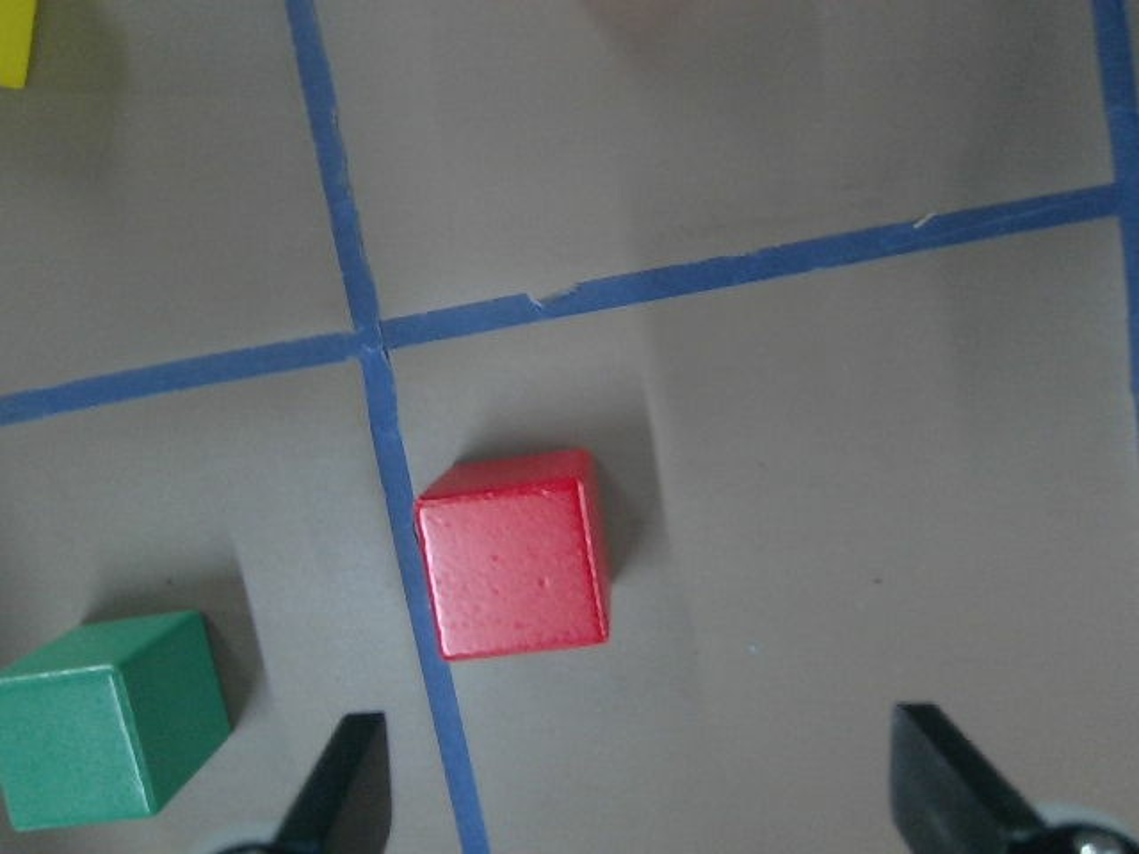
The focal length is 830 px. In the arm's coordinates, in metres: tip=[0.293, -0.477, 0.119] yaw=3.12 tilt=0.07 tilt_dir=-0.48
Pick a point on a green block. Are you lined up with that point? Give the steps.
Green block: at (113, 712)
Going straight down, the gripper lands at: (633, 569)
Error right in the picture ≈ -0.154 m
Error up in the picture ≈ -0.029 m
Picture right, in the arm's axes = (cos(yaw), sin(yaw)) = (cos(3.12), sin(3.12)) = (-1.000, 0.022)
Picture up, in the arm's axes = (-sin(yaw), cos(yaw)) = (-0.022, -1.000)
Move = error right × picture right + error up × picture up = -0.154 × (-1.000, 0.022) + (-0.029) × (-0.022, -1.000) = (0.155, 0.026) m
Target = tip + move = (0.293, -0.477) + (0.155, 0.026) = (0.448, -0.451) m
Length of the move = √(0.155² + 0.026²) = 0.157 m
Lined up (within 0.02 m)? 0.157 ≥ 0.02, so no
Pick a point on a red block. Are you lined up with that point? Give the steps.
Red block: at (511, 543)
Going straight down, the gripper lands at: (633, 569)
Error right in the picture ≈ -0.033 m
Error up in the picture ≈ 0.020 m
Picture right, in the arm's axes = (cos(yaw), sin(yaw)) = (cos(3.12), sin(3.12)) = (-1.000, 0.022)
Picture up, in the arm's axes = (-sin(yaw), cos(yaw)) = (-0.022, -1.000)
Move = error right × picture right + error up × picture up = -0.033 × (-1.000, 0.022) + 0.020 × (-0.022, -1.000) = (0.033, -0.021) m
Target = tip + move = (0.293, -0.477) + (0.033, -0.021) = (0.326, -0.498) m
Length of the move = √(0.033² + (-0.021)²) = 0.039 m
Lined up (within 0.02 m)? 0.039 ≥ 0.02, so no
